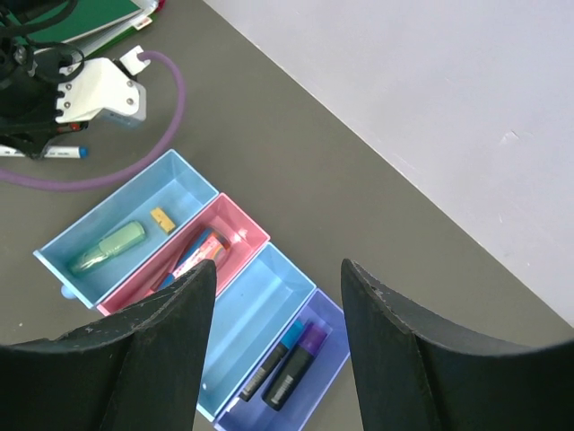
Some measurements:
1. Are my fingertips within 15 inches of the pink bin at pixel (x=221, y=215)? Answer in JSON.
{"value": true}
